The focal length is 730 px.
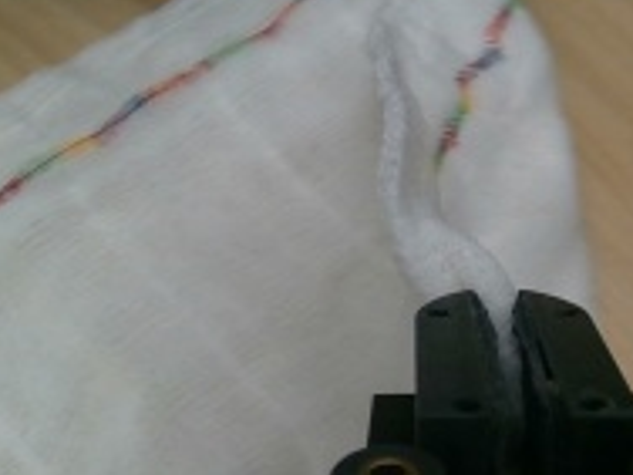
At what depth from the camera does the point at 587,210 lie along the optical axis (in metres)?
0.215

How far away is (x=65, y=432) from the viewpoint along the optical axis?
168mm

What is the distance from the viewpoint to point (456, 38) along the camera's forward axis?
20.3cm

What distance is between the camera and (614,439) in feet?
0.230

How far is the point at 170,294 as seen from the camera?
0.189 m

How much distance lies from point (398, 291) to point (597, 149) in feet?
0.294

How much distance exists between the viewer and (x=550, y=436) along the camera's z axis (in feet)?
0.243

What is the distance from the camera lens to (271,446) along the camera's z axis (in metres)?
0.168

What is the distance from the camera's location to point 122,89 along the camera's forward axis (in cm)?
22.9

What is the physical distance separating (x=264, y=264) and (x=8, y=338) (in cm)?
6.1

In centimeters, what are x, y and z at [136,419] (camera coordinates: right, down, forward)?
(-4.0, 4.1, 17.0)

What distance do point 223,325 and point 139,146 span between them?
0.202ft

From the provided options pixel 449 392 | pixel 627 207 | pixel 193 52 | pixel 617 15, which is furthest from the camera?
pixel 617 15

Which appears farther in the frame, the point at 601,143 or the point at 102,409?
the point at 601,143

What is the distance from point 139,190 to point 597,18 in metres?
0.180

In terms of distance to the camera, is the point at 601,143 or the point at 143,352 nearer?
the point at 143,352

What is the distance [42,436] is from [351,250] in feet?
0.283

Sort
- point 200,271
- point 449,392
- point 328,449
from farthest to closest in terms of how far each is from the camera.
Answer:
point 200,271 → point 328,449 → point 449,392

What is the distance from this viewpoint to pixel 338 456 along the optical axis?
166mm

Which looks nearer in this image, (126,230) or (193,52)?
(126,230)

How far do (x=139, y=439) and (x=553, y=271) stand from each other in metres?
0.108

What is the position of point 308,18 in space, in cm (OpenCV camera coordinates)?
(-0.1, -6.8, 23.7)

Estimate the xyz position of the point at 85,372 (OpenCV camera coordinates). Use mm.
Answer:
(-52, 31, 176)
